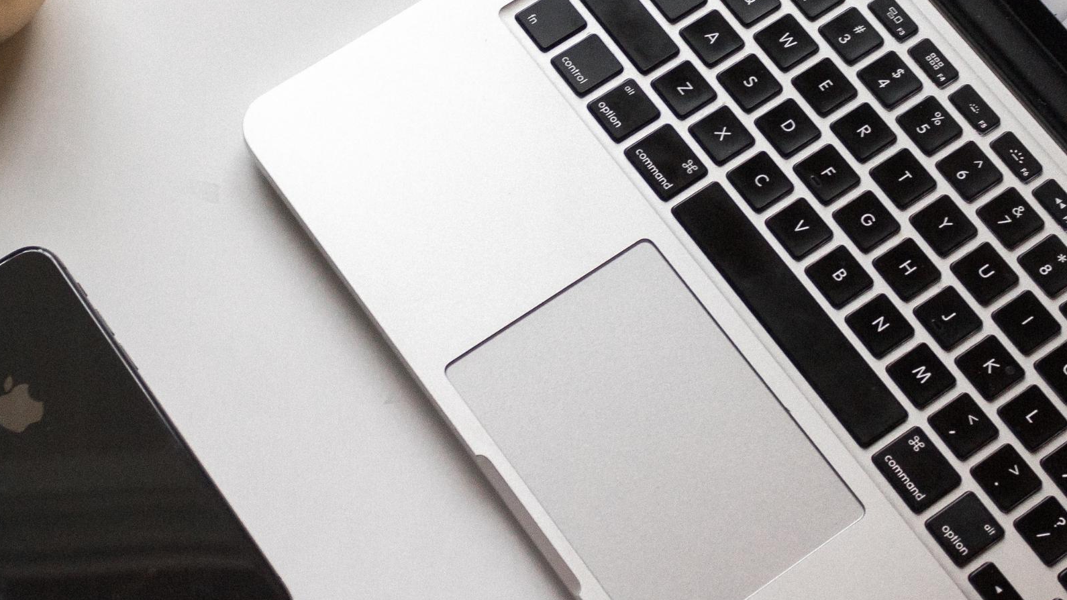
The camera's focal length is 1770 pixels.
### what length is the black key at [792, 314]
0.092 m

